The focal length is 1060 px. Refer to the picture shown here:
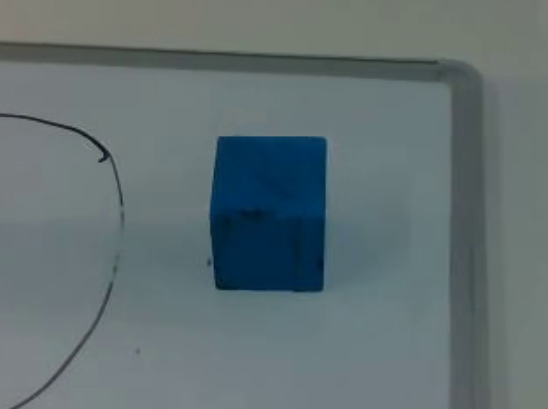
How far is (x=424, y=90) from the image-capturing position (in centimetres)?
57.2

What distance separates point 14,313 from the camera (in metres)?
0.472

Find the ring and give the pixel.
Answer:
(119, 249)

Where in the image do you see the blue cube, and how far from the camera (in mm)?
[272,214], 439 mm

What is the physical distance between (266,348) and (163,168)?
12.6 centimetres

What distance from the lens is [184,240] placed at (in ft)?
1.639

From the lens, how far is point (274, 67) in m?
0.590

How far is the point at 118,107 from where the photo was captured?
1.871 ft

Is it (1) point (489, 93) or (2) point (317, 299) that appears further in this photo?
(1) point (489, 93)

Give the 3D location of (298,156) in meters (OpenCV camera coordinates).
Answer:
(0.011, -0.021, 0.462)

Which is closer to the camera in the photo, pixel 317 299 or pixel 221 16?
pixel 317 299

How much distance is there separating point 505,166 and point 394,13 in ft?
0.459

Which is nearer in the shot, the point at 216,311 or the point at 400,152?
the point at 216,311

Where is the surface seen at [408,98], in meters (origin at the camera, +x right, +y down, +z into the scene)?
(0.071, -0.056, 0.567)

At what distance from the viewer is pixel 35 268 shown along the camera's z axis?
49.1 centimetres

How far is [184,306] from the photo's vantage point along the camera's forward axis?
471 millimetres

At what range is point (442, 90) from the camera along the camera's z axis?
1.875 feet

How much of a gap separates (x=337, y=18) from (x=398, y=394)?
0.268m

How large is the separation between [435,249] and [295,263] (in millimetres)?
72
